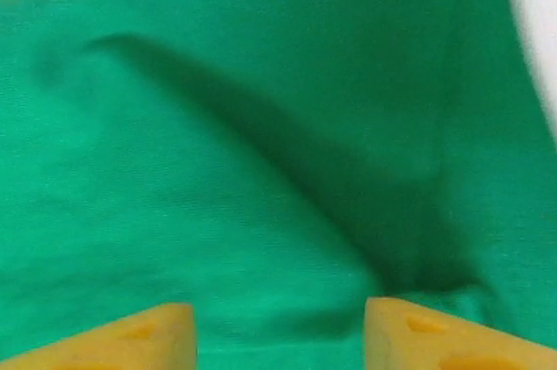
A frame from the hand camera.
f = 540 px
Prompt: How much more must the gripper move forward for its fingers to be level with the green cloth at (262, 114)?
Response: 65 millimeters

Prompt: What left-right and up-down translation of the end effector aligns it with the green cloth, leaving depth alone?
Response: 3 millimeters left; 11 millimeters up

